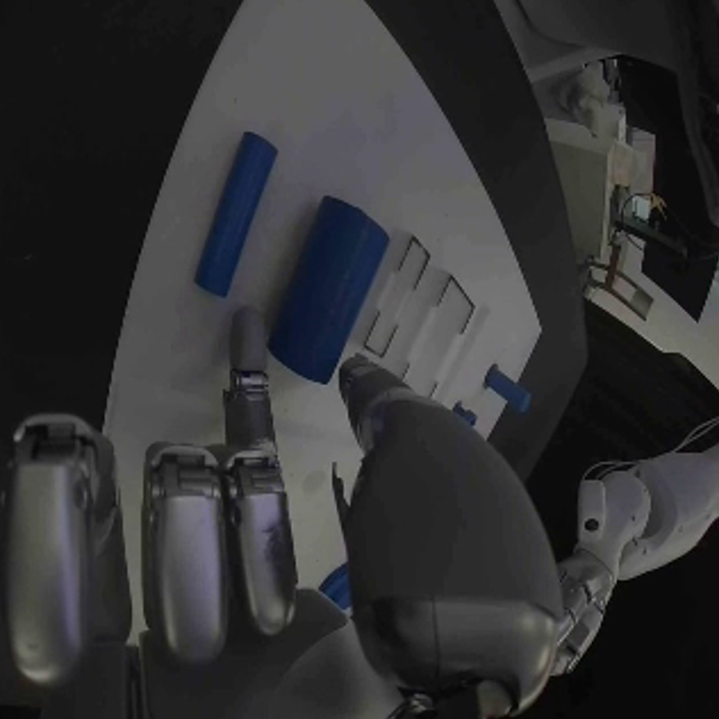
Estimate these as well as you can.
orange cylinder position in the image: no orange cylinder in this image
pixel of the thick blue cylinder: (331,283)
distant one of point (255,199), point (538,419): point (538,419)
